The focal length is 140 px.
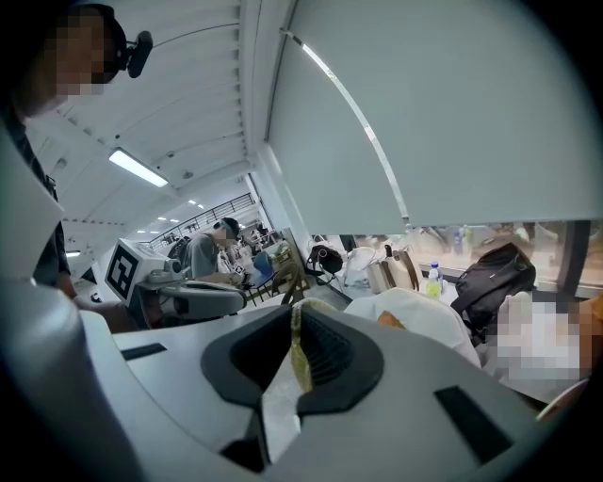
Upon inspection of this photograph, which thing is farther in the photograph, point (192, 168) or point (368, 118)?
point (192, 168)

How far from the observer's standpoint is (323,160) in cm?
116.1

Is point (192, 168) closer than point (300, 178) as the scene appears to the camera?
No

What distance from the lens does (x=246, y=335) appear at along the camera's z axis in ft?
0.201

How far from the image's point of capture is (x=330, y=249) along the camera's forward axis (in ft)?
5.045

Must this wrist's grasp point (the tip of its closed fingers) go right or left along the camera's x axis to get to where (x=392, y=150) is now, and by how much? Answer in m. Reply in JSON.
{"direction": "right", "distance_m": 0.485}

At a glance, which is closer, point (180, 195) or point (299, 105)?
point (299, 105)

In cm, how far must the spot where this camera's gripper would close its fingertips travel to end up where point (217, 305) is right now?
10.3

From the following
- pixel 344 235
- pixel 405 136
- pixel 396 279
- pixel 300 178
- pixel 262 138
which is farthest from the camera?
pixel 262 138

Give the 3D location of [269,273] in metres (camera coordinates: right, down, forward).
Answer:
(-0.473, 0.612, 2.296)

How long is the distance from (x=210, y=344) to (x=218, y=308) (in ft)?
0.391

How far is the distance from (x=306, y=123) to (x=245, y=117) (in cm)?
130.5

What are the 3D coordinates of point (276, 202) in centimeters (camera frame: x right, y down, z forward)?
(-41.6, -64.1, 263.9)

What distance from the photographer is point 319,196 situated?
1.515m

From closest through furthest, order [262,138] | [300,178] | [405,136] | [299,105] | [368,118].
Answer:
[405,136] < [368,118] < [299,105] < [300,178] < [262,138]

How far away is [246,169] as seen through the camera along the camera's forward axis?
124.95 inches

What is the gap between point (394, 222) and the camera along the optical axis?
0.775m

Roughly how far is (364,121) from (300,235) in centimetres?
194.3

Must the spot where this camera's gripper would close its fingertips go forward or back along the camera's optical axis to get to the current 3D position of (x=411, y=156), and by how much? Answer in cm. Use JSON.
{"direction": "forward", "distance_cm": 40.2}

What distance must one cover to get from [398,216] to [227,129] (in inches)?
106.95

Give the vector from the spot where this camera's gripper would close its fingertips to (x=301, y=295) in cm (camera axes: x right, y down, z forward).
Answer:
(4.1, 52.3, 123.5)

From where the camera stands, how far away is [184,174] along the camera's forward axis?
6.345 ft

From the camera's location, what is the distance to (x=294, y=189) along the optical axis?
7.029ft

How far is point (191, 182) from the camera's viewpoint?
281.2cm

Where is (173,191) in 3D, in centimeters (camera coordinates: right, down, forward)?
(-281.4, -102.0, 253.5)

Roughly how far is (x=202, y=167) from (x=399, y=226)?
3.456 m

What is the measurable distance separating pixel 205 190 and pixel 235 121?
6.172 feet
